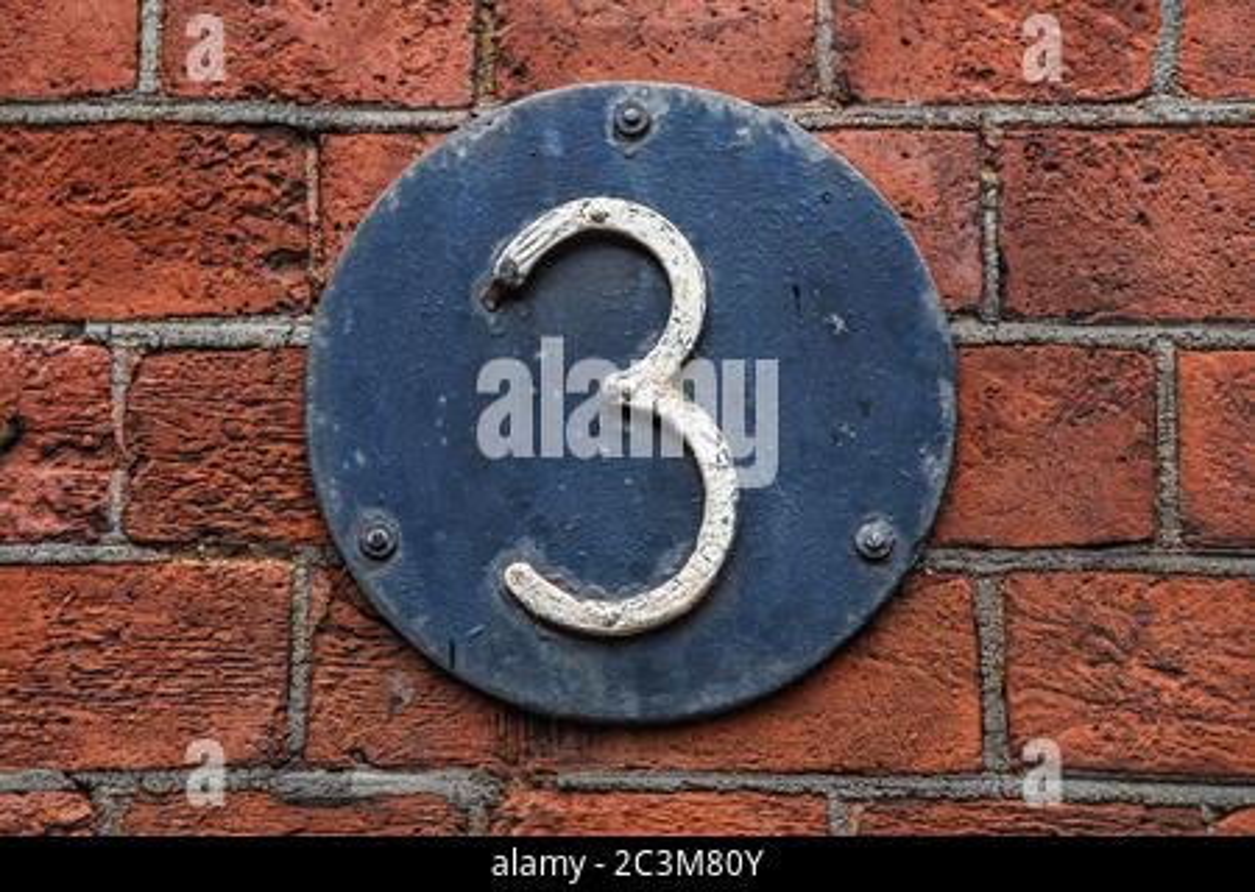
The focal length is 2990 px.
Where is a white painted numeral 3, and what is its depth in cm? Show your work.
Pixel: (645, 400)
Endpoints: (617, 199), (651, 628)
Apparent size = sqrt((651 - 617)^2 + (628 - 199)^2) = 430 px
Physical size: about 14.4 cm
Depth = focal length * physical size / apparent size = 2990 * 14.4 / 430 = 100.1 cm
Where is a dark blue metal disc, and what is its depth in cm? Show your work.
Pixel: (614, 308)
Endpoints: (313, 458), (949, 347)
Apparent size = sqrt((949 - 313)^2 + (458 - 347)^2) = 646 px
Physical size: about 21.8 cm
Depth = focal length * physical size / apparent size = 2990 * 21.8 / 646 = 100.9 cm
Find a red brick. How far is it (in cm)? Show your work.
Pixel: (832, 706)
Endpoints: (536, 762), (971, 673)
Apparent size = sqrt((971 - 536)^2 + (762 - 673)^2) = 444 px
Physical size: about 14.9 cm
Depth = focal length * physical size / apparent size = 2990 * 14.9 / 444 = 100.3 cm
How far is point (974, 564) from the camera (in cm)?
100.7
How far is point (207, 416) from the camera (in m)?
1.020
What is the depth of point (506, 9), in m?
1.029
